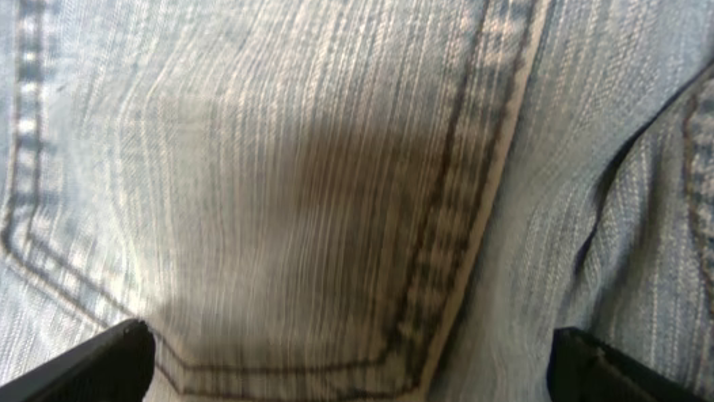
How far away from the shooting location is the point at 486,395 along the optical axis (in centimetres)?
10.5

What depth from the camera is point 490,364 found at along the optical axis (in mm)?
105

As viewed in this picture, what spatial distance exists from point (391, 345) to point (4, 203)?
0.501 feet

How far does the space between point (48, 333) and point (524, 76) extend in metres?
0.172

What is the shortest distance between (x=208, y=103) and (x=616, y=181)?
11.2 centimetres

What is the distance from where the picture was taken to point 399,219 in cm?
11.8

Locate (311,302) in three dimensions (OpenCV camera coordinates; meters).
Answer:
(-0.012, 0.028, 0.122)

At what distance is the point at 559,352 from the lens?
9.4 centimetres

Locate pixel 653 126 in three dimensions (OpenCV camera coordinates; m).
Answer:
(0.066, -0.016, 0.097)

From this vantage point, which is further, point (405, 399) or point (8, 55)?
point (8, 55)

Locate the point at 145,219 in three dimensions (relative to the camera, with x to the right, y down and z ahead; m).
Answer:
(-0.067, 0.006, 0.140)

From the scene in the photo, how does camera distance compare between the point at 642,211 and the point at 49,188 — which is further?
the point at 49,188

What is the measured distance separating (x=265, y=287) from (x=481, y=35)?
89 mm

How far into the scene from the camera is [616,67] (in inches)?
3.95

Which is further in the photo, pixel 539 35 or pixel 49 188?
pixel 49 188

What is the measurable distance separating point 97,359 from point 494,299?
8.3 cm

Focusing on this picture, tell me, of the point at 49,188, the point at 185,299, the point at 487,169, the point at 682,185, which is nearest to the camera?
the point at 682,185

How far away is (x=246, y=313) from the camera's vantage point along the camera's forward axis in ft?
0.413

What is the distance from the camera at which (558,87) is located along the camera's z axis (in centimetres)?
10.5

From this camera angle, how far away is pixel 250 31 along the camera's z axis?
0.445 feet

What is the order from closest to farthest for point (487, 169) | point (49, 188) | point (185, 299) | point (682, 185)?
point (682, 185) → point (487, 169) → point (185, 299) → point (49, 188)

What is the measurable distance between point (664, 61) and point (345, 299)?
9.5cm

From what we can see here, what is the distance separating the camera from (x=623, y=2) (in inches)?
3.98
